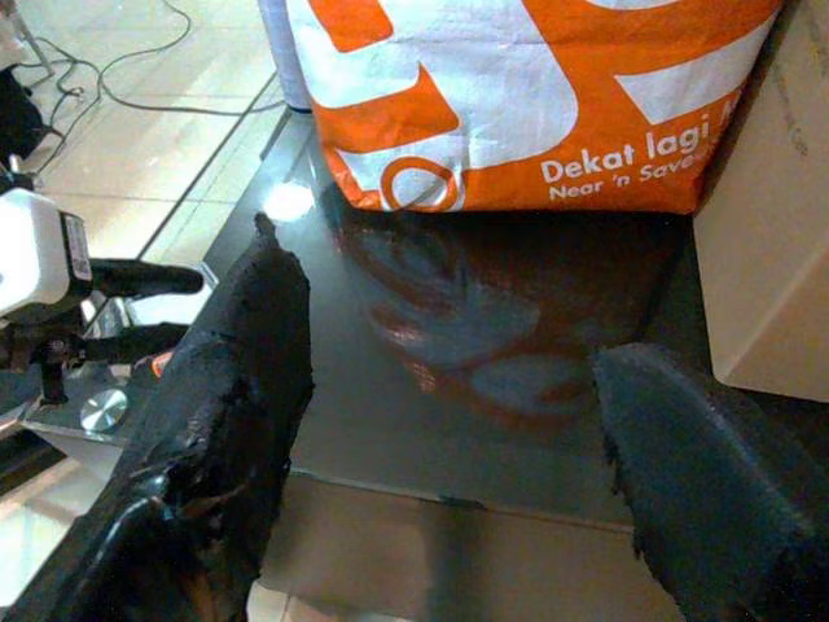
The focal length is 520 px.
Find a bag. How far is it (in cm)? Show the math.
Location: (456, 104)
Opposite edges: (314, 106), (733, 106)
Size in pixels = 733 - 314 = 419 px
Actual size: about 26.7 cm
Distance from the camera = focal length * actual size / size in pixels = 520 * 26.7 / 419 = 33.1 cm
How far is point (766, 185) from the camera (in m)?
0.260
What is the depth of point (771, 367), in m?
0.260
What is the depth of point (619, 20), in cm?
26.1
